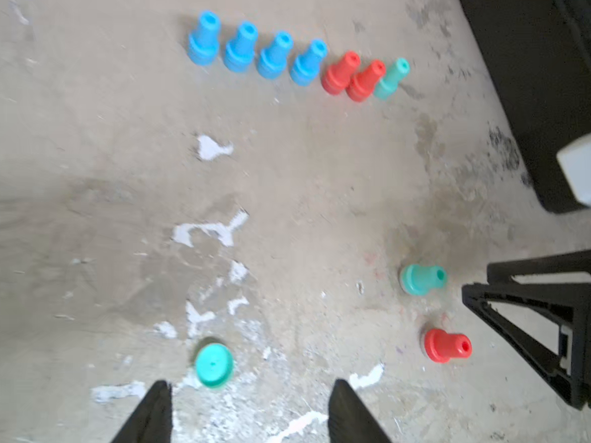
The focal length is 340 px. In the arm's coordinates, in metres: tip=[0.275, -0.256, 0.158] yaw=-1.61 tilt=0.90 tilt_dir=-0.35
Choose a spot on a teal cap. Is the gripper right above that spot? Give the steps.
Teal cap: at (216, 361)
Spot straight below the gripper: (174, 373)
Gap right in the picture ≈ 0.028 m
Gap up in the picture ≈ 0.006 m
Picture right, in the arm's axes = (cos(yaw), sin(yaw)) = (cos(-1.61), sin(-1.61)) = (-0.039, -0.999)
Picture up, in the arm's axes = (-sin(yaw), cos(yaw)) = (0.999, -0.039)
Move = gap right × picture right + gap up × picture up = 0.028 × (-0.039, -0.999) + 0.006 × (0.999, -0.039) = (0.005, -0.028) m
New position = tip + move = (0.275, -0.256) + (0.005, -0.028) = (0.280, -0.284) m
Length of the move = √(0.005² + (-0.028)²) = 0.028 m
Lined up (within 0.02 m)? 0.028 ≥ 0.02, so no
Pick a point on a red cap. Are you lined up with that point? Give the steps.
Red cap: at (363, 81)
Spot straight below the gripper: (174, 373)
Gap right in the picture ≈ 0.162 m
Gap up in the picture ≈ 0.247 m
Picture right, in the arm's axes = (cos(yaw), sin(yaw)) = (cos(-1.61), sin(-1.61)) = (-0.039, -0.999)
Picture up, in the arm's axes = (-sin(yaw), cos(yaw)) = (0.999, -0.039)
Move = gap right × picture right + gap up × picture up = 0.162 × (-0.039, -0.999) + 0.247 × (0.999, -0.039) = (0.240, -0.171) m
New position = tip + move = (0.275, -0.256) + (0.240, -0.171) = (0.515, -0.427) m
Length of the move = √(0.240² + (-0.171)²) = 0.295 m
Lined up (within 0.02 m)? 0.295 ≥ 0.02, so no
